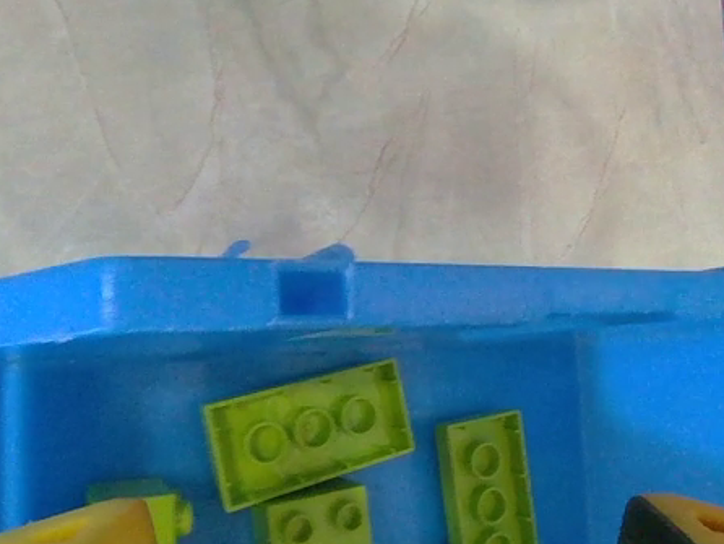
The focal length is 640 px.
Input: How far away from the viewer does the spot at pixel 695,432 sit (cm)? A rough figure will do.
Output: 21 cm.
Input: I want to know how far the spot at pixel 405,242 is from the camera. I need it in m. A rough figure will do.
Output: 0.24 m.
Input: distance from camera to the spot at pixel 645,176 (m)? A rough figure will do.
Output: 0.30 m.
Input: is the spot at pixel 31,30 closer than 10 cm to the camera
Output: No.
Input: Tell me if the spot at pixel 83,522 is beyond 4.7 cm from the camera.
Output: Yes.
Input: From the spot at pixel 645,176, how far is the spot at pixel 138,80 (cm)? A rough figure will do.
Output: 23 cm.
